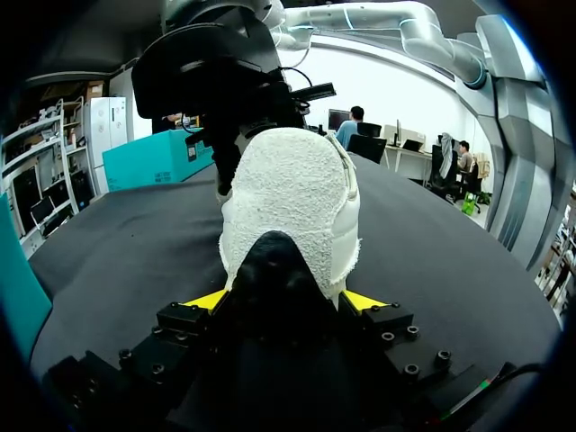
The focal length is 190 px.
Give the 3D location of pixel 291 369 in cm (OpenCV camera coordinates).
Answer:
(0.3, 7.8, 7.8)

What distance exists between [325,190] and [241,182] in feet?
0.133

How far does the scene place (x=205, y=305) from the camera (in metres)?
0.078

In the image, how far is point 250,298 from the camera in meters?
0.075

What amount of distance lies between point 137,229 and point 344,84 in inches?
136.11

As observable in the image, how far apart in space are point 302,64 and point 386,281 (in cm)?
344.3

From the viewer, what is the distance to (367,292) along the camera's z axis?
0.136 meters

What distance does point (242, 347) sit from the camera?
0.085 metres

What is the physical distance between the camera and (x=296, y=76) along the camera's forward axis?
240.2 centimetres

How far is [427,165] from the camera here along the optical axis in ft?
9.760

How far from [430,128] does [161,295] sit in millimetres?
4409

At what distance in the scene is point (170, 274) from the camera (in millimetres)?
149

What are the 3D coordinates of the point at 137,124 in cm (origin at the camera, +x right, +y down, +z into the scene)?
(-264.5, -170.5, 226.6)

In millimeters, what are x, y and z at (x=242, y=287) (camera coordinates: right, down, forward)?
(-18, 28, 75)

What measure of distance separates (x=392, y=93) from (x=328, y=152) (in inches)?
150.83

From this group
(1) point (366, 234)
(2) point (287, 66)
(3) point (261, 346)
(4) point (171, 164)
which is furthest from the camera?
(2) point (287, 66)

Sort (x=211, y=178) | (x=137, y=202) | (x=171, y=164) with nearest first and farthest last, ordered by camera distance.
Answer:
(x=137, y=202)
(x=171, y=164)
(x=211, y=178)

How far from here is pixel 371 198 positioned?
0.326 m

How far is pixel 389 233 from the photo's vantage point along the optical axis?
217 millimetres

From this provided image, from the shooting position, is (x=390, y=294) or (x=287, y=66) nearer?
(x=390, y=294)

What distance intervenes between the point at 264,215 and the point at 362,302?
64 mm

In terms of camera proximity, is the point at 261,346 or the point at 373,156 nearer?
the point at 261,346

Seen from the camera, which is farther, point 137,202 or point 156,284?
point 137,202
